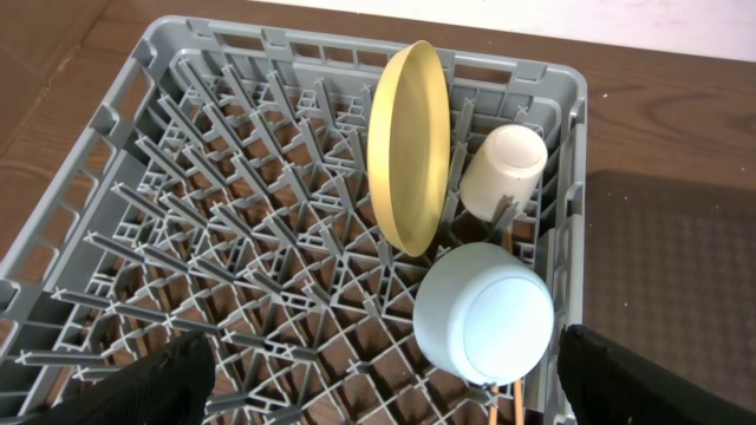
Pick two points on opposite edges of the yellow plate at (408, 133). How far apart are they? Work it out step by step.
Real size ~ 16.9 cm
Edge pixels: (408, 46), (408, 254)
Size in the image = 254 - 46 = 208 px
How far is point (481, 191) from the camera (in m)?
0.368
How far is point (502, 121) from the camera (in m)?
0.463
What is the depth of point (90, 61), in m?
0.561
